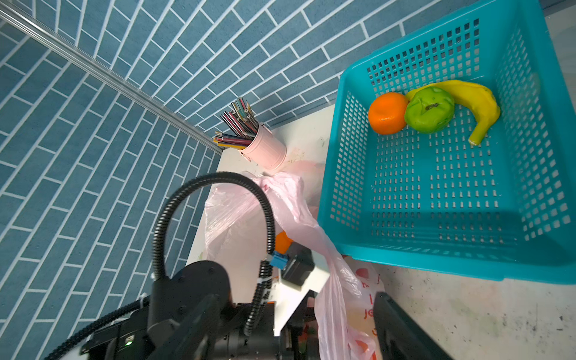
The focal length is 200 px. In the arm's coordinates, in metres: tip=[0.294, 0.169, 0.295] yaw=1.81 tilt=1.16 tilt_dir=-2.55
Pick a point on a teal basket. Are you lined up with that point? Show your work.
Teal basket: at (429, 203)
Spot straight below the gripper: (417, 319)
Gap right in the image ≈ 0.064 m
Gap up in the image ≈ 0.149 m
Image right, in the arm's axes = (cos(yaw), sin(yaw)) = (cos(1.81), sin(1.81)) = (-0.237, 0.972)
Image up, in the arm's axes = (-sin(yaw), cos(yaw)) = (-0.972, -0.237)
Move = gap right * image right + gap up * image up = 0.064 * (-0.237, 0.972) + 0.149 * (-0.972, -0.237) = (-0.160, 0.027) m
Goal = tip + move = (0.294, 0.169) + (-0.160, 0.027) = (0.134, 0.196) m
Distance to move = sqrt((-0.160)^2 + 0.027^2) = 0.162 m
Lined up (within 0.02 m)? 0.162 >= 0.02, so no
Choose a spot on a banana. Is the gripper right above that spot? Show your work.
Banana: at (471, 94)
Spot straight below the gripper: (417, 319)
Gap right in the image ≈ 0.172 m
Gap up in the image ≈ 0.281 m
Image right, in the arm's axes = (cos(yaw), sin(yaw)) = (cos(1.81), sin(1.81)) = (-0.237, 0.972)
Image up, in the arm's axes = (-sin(yaw), cos(yaw)) = (-0.972, -0.237)
Move = gap right * image right + gap up * image up = 0.172 * (-0.237, 0.972) + 0.281 * (-0.972, -0.237) = (-0.314, 0.101) m
Goal = tip + move = (0.294, 0.169) + (-0.314, 0.101) = (-0.020, 0.270) m
Distance to move = sqrt((-0.314)^2 + 0.101^2) = 0.330 m
Lined up (within 0.02 m)? 0.330 >= 0.02, so no
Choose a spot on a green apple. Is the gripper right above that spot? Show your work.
Green apple: at (429, 114)
Spot straight below the gripper: (417, 319)
Gap right in the image ≈ 0.110 m
Gap up in the image ≈ 0.259 m
Image right, in the arm's axes = (cos(yaw), sin(yaw)) = (cos(1.81), sin(1.81)) = (-0.237, 0.972)
Image up, in the arm's axes = (-sin(yaw), cos(yaw)) = (-0.972, -0.237)
Move = gap right * image right + gap up * image up = 0.110 * (-0.237, 0.972) + 0.259 * (-0.972, -0.237) = (-0.278, 0.046) m
Goal = tip + move = (0.294, 0.169) + (-0.278, 0.046) = (0.016, 0.215) m
Distance to move = sqrt((-0.278)^2 + 0.046^2) = 0.282 m
Lined up (within 0.02 m)? 0.282 >= 0.02, so no
